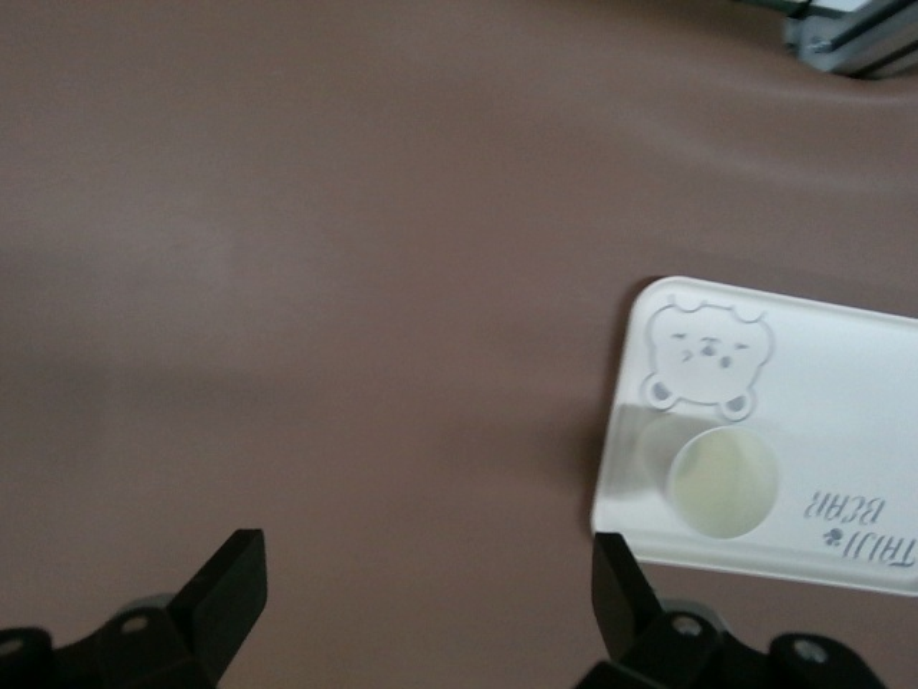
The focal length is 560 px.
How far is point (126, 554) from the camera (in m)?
0.419
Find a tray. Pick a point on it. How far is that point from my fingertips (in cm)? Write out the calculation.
Where the fingertips would meet: at (428, 561), depth ≈ 16.4 cm
Tray: at (846, 402), depth ≈ 44.2 cm
Forward = object depth − fingertip depth = 44.2 − 16.4 = 27.8 cm
Right of the fingertips ≈ 31.8 cm
Down from the fingertips ≈ -2.1 cm
Distance = √(forward² + right² + down²) = √(27.8² + 31.8² + (-2.1)²) = 42.3 cm
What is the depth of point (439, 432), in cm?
42.5
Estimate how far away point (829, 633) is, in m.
0.462
